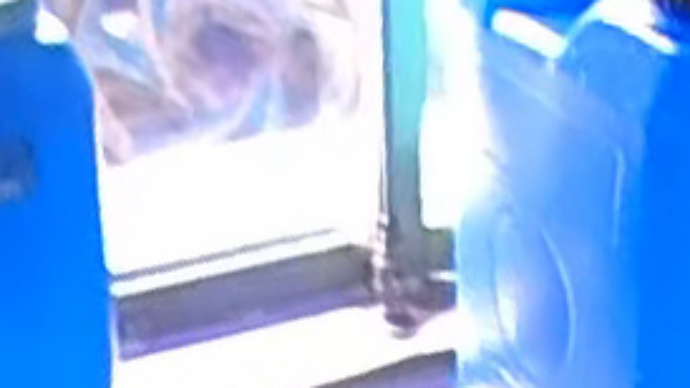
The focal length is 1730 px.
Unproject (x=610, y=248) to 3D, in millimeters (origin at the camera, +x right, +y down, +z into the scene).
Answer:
(160, 33, 1041)

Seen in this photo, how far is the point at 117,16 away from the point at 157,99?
14.3cm

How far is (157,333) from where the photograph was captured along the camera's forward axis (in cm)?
156.3

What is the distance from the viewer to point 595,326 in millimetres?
1070

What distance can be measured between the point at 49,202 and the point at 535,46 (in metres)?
0.321

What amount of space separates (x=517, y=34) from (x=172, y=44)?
1.465 m

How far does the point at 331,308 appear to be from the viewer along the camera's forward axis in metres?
1.502

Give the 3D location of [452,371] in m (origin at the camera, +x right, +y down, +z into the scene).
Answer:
(0.087, 0.144, 1.400)

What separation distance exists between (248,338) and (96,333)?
0.379 metres

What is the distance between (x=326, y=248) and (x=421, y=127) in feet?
0.951

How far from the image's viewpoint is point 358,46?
2495 millimetres

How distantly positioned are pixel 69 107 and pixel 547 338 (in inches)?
13.48

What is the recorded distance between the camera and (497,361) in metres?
1.252

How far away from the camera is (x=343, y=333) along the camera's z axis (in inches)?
59.20

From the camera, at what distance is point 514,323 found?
1196 millimetres

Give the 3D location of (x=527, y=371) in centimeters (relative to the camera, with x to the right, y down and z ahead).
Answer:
(12.4, 12.1, 117.7)

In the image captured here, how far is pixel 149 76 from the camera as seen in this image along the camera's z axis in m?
2.585

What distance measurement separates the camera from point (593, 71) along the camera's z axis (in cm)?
103.6
